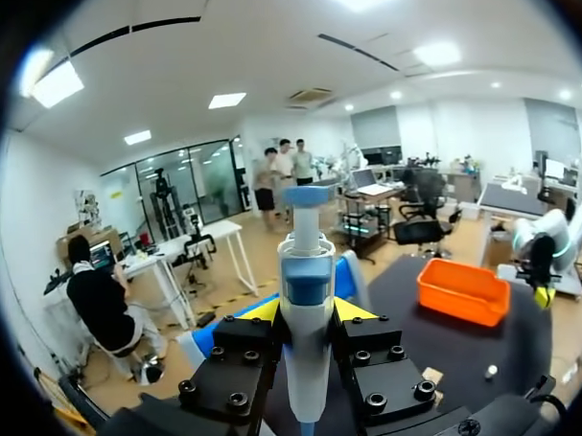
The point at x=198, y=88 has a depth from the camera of 2.35 m.
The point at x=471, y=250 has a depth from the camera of 1.74 m.
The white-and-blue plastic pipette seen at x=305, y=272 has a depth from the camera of 0.09 m.
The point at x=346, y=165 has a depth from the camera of 3.02 m.
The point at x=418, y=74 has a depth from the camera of 2.40 m.
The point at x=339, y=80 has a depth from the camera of 2.94 m.
